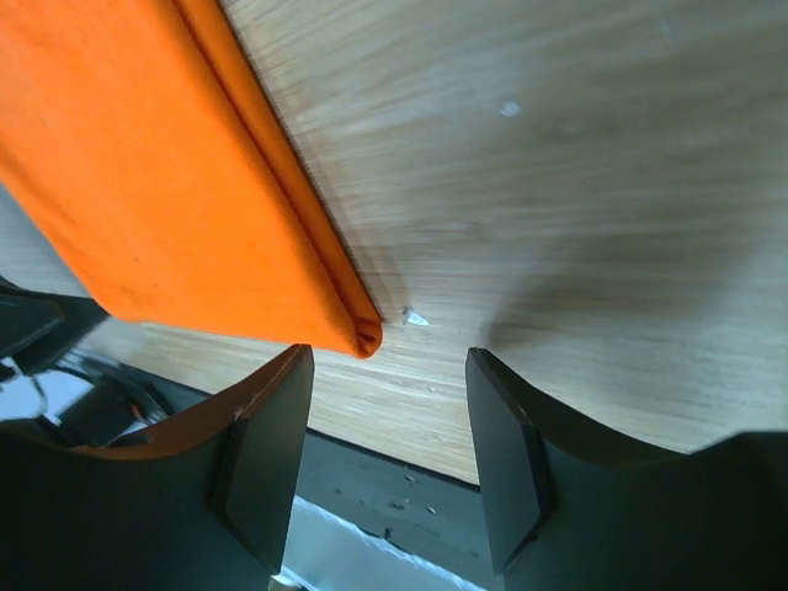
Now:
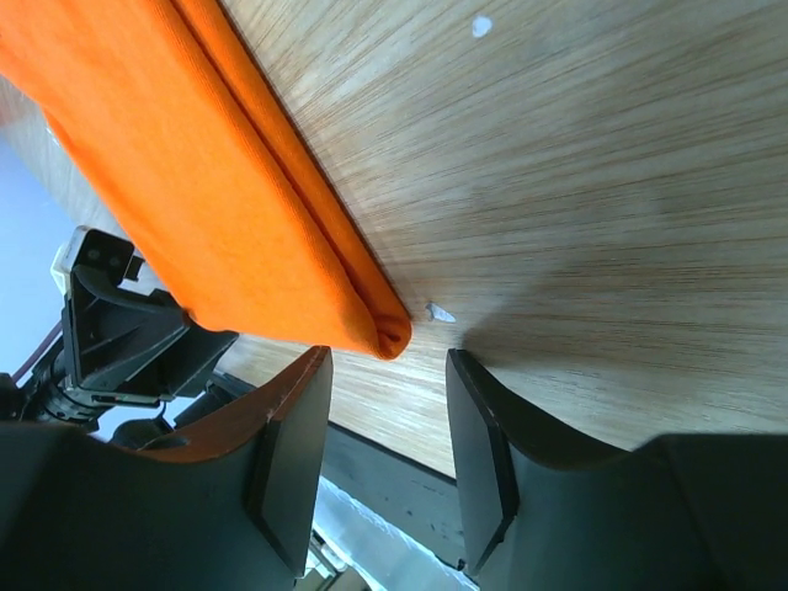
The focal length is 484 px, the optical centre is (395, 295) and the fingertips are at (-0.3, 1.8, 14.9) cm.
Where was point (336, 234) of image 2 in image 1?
[324, 246]
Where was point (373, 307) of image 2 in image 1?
[353, 312]
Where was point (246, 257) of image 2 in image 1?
[204, 257]
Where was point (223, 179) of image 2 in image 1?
[197, 180]
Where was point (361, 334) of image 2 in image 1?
[341, 336]
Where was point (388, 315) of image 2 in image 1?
[365, 319]
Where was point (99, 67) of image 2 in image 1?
[43, 49]
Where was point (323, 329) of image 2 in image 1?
[291, 329]
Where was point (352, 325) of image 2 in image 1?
[333, 328]
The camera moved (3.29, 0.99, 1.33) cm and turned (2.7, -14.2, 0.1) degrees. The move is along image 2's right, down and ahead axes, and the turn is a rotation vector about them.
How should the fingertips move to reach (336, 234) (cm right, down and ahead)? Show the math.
In image 1: (324, 246)
Lens distortion: small
Without the rotation = (324, 246) rotated by (-2.7, 14.2, -0.1) degrees = (445, 269)
Disparity in x = 445 - 336 = 109 px
Pixels from centre = 445 - 395 = 50 px
Depth = (focal length × move right - pixels from centre × move ahead) / disparity = (484 × 3.29 - 50 × 1.33) / 109 = (1592.36 - 66.5) / 109 = 1525.86 / 109 = 14.0 cm
Right of the camera = (x - centre x) × depth / focal length = (336 - 395) × 14.0 / 484 = -1.7 cm
Down from the camera = (y - centre y) × depth / focal length = (234 - 295) × 14.0 / 484 = -1.8 cm
From the fingertips = (right, down, depth) - fingertips = (-1.7, -1.8, 14.0) - (-0.3, 1.8, 14.9) = (-1.4, -3.6, -0.9) cm
Would closing now pinch that exact spot? no
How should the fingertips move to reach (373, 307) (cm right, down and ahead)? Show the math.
In image 1: (353, 312)
Lens distortion: small
Without the rotation = (353, 312) rotated by (-2.7, 14.2, -0.1) degrees = (474, 335)
Disparity in x = 474 - 373 = 101 px
Pixels from centre = 474 - 395 = 79 px
Depth = (focal length × move right - pixels from centre × move ahead) / disparity = (484 × 3.29 - 79 × 1.33) / 101 = (1592.36 - 105.07) / 101 = 1487.29 / 101 = 14.7 cm
Right of the camera = (x - centre x) × depth / focal length = (373 - 395) × 14.7 / 484 = -0.7 cm
Down from the camera = (y - centre y) × depth / focal length = (307 - 295) × 14.7 / 484 = 0.4 cm
From the fingertips = (right, down, depth) - fingertips = (-0.7, 0.4, 14.7) - (-0.3, 1.8, 14.9) = (-0.4, -1.4, -0.2) cm
Would closing now pinch that exact spot? maybe
